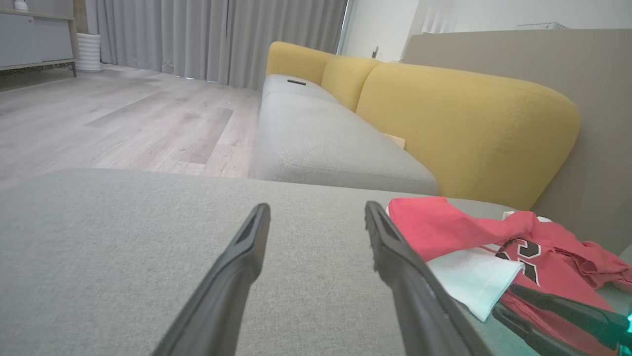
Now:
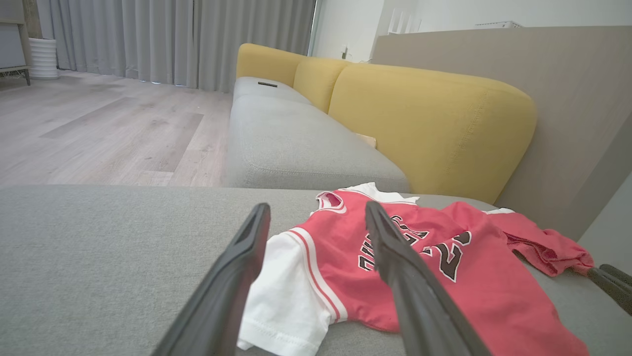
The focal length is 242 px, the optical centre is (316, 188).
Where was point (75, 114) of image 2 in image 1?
[117, 106]
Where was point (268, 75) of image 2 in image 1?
[297, 73]
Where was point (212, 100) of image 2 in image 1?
[241, 96]
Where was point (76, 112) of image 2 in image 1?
[117, 104]
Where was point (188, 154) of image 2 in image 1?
[218, 147]
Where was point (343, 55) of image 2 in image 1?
[374, 54]
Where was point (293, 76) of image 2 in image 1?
[321, 75]
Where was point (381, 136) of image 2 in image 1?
[411, 137]
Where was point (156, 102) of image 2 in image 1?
[190, 97]
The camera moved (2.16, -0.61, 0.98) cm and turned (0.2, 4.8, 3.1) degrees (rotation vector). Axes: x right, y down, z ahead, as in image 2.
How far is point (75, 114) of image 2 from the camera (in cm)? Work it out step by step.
In image 1: (117, 106)
Lens distortion: too large to triangulate
Estimated depth ≈ 155.0 cm
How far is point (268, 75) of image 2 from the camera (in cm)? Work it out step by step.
In image 1: (297, 73)
Lens distortion: small
Corrected for the turn = (297, 73) rotated by (-0.2, -4.8, -3.1) degrees = (270, 75)
Disparity in x = 270 - 268 = 2 px, too small to triangulate
Estimated depth ≈ 263.6 cm
